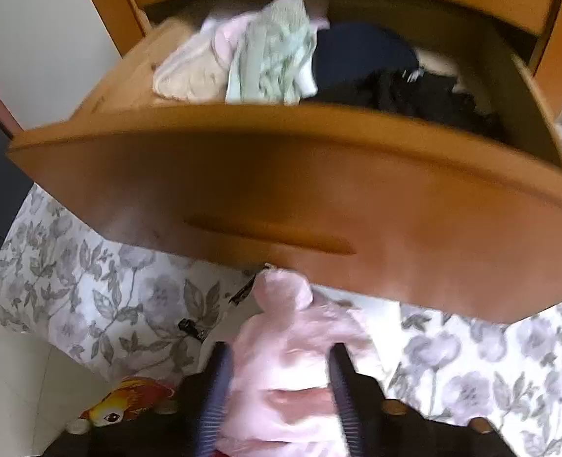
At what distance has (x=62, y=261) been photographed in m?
0.419

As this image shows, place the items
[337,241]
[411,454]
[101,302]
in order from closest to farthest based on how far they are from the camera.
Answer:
[411,454]
[337,241]
[101,302]

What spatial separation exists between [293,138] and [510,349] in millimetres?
376

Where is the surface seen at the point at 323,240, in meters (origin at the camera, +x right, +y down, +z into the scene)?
(0.022, 0.006, 0.159)

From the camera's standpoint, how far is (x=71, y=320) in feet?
1.197

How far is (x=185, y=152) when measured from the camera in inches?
4.71

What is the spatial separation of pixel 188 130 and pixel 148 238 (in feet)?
0.516

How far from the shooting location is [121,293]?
0.376 metres

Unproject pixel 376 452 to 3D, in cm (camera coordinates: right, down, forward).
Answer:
(2.3, 5.2, 5.4)

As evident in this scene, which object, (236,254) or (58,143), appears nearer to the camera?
(58,143)

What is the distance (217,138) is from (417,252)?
4.18 inches

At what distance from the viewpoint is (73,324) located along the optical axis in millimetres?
361

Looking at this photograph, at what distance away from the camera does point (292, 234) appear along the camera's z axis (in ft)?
0.531

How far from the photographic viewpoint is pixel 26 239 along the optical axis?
0.463 m

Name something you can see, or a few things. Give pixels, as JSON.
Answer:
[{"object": "pink underwear", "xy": [291, 381]}]

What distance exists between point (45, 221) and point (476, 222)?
66.8cm

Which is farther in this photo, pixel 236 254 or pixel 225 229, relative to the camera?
pixel 236 254

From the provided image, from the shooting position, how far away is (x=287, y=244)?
0.576ft
